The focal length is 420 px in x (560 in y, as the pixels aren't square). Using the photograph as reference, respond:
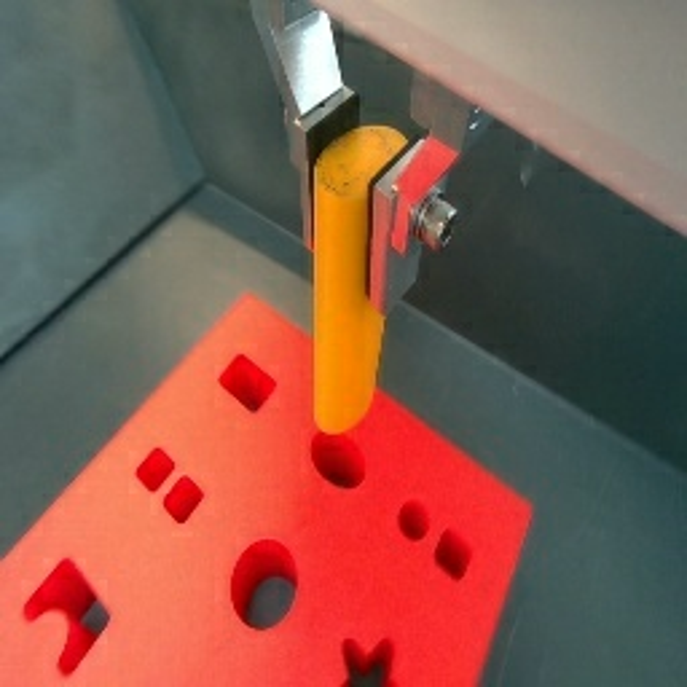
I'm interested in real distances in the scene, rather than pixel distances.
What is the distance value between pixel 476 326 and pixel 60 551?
320 millimetres

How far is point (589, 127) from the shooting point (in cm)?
6.2

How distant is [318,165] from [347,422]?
95 millimetres

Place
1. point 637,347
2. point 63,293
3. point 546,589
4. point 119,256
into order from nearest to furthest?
point 546,589 → point 637,347 → point 63,293 → point 119,256

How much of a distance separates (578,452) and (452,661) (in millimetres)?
182

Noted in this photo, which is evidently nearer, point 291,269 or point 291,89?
point 291,89

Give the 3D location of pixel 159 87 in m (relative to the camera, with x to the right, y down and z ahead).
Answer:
(-0.193, -0.211, 0.455)

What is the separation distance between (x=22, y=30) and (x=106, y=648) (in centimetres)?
41.1

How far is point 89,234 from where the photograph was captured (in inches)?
15.76

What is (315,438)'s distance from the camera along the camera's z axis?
26.9cm

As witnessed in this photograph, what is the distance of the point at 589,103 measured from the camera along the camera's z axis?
61 mm

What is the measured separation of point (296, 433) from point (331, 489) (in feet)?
0.120

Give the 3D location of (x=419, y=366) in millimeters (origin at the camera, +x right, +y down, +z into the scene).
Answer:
(72, 15, 359)

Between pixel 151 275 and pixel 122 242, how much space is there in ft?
0.152

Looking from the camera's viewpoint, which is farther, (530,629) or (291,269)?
(291,269)

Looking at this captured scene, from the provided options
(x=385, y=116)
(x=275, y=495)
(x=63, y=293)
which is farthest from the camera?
(x=63, y=293)

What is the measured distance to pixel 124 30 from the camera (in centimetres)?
43.6

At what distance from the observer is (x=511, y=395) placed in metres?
0.346

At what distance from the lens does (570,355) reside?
12.90 inches

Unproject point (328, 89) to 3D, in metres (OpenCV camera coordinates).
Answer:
(-0.002, -0.058, 0.127)

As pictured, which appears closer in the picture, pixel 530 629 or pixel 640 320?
pixel 530 629

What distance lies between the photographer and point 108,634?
210 millimetres

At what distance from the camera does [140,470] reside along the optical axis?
256 millimetres
